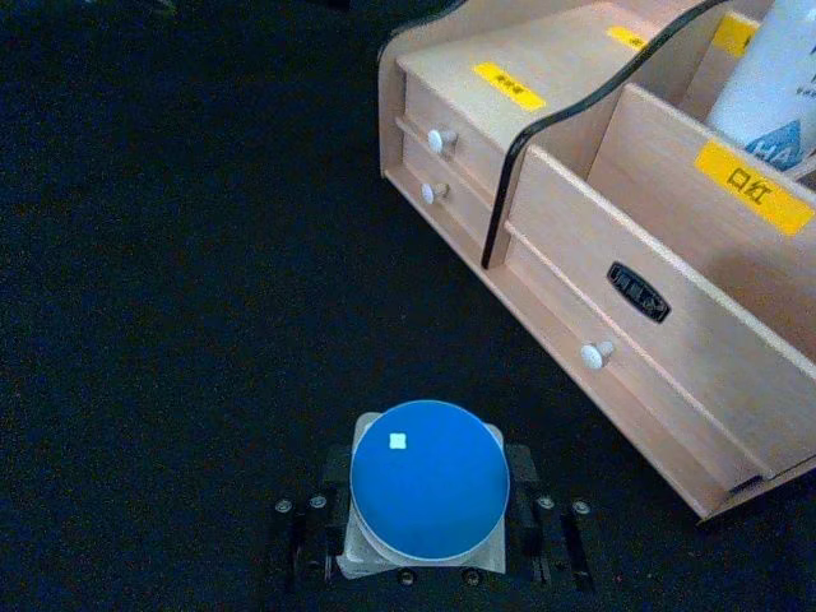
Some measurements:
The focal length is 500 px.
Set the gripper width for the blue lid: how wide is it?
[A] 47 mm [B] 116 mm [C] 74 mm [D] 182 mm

[A]

